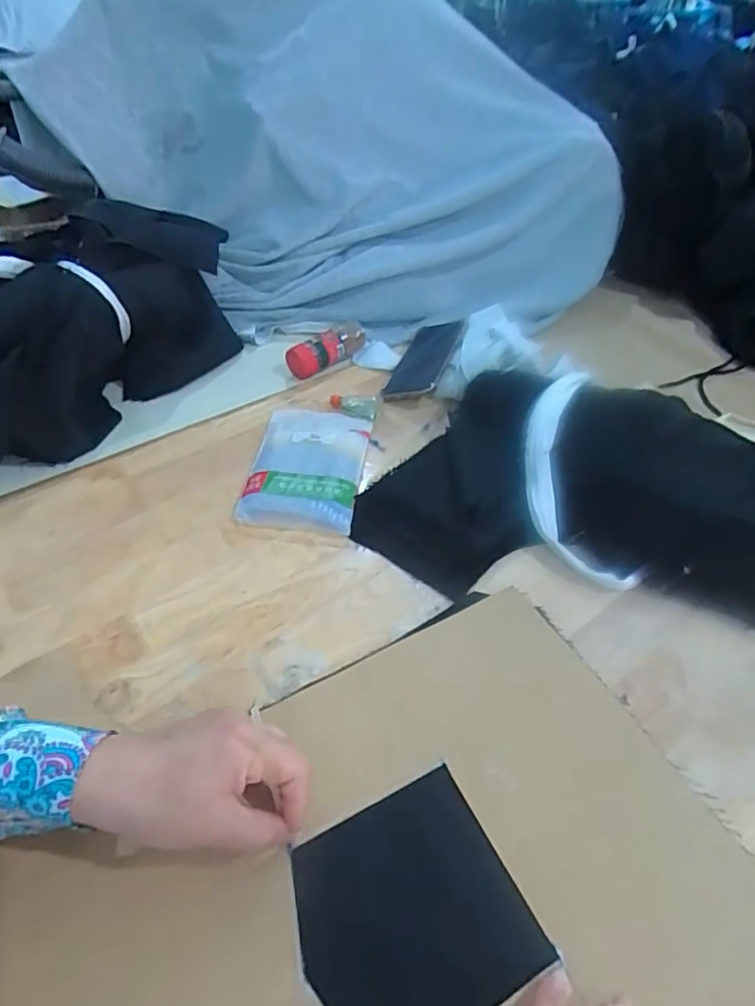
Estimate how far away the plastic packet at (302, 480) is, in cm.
60.1
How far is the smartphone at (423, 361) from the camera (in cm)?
71.6
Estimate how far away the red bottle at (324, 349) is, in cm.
75.2
